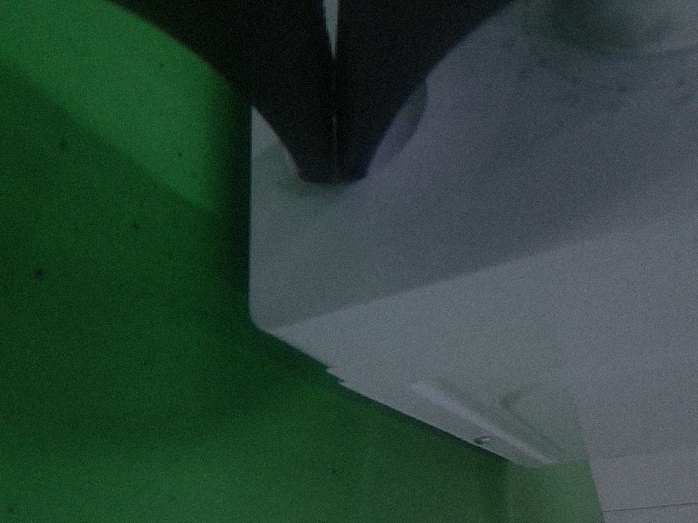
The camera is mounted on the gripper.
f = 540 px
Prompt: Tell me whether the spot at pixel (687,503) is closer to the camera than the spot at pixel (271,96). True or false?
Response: False

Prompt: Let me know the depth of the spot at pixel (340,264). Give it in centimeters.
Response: The distance from the camera to the spot at pixel (340,264) is 10.7 cm.

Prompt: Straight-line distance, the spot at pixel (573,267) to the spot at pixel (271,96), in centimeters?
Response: The spot at pixel (573,267) and the spot at pixel (271,96) sit about 5.8 cm from each other.

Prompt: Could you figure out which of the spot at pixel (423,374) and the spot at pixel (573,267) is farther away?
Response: When the spot at pixel (423,374) and the spot at pixel (573,267) are compared by camera distance, the farther is the spot at pixel (423,374).

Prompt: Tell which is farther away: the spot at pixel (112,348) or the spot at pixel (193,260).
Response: Measured from the camera, the farther of the spot at pixel (112,348) and the spot at pixel (193,260) is the spot at pixel (193,260).

